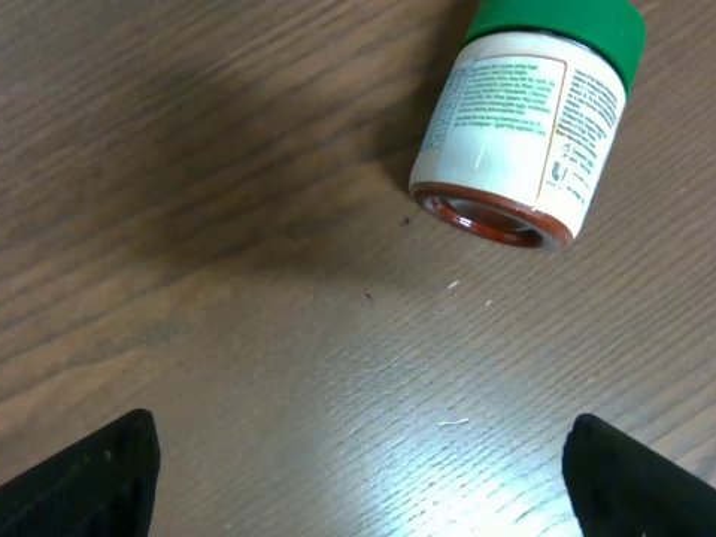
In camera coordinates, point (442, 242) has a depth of 21.9 centimetres.
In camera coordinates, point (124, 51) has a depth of 21.9 centimetres.
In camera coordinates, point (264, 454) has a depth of 21.1 centimetres.
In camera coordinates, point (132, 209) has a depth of 21.5 centimetres.
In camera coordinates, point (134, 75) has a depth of 21.8 centimetres.
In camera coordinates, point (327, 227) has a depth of 21.7 centimetres.
